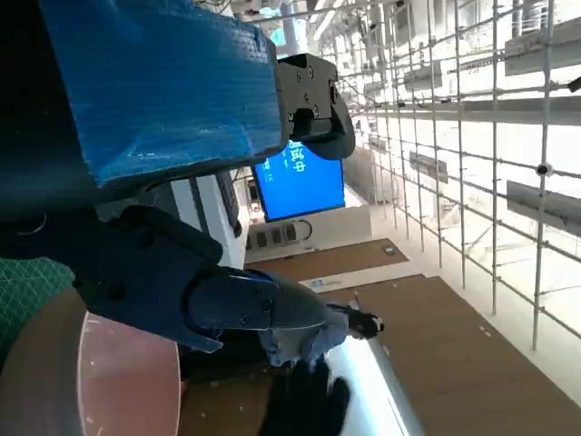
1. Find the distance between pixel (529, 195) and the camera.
around 2.47 meters
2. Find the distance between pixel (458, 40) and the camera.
around 2.89 meters
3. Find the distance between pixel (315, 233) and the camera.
around 4.50 meters
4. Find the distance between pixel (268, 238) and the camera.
around 4.51 meters
